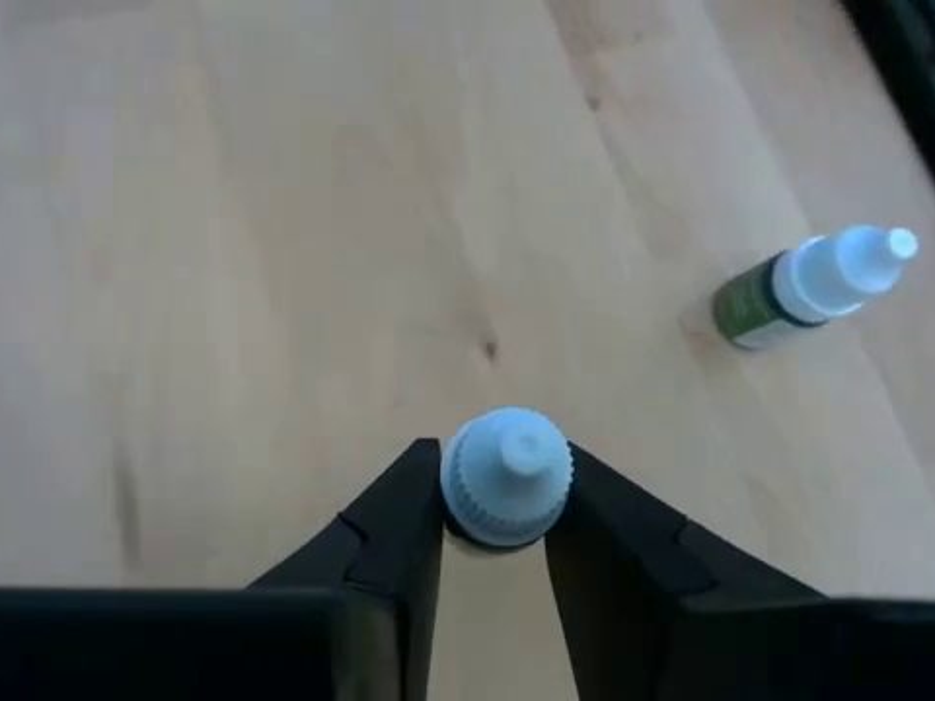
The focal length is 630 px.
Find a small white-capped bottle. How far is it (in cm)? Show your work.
Location: (811, 283)
Opposite edges: (715, 322), (916, 242)
Size in pixels = sqrt((916 - 715)^2 + (322 - 242)^2) = 216 px
Real size: about 4.9 cm
Depth = focal length * real size / size in pixels = 630 * 4.9 / 216 = 14.3 cm
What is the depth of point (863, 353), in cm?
16.8
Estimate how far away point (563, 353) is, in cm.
15.7
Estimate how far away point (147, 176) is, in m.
0.154
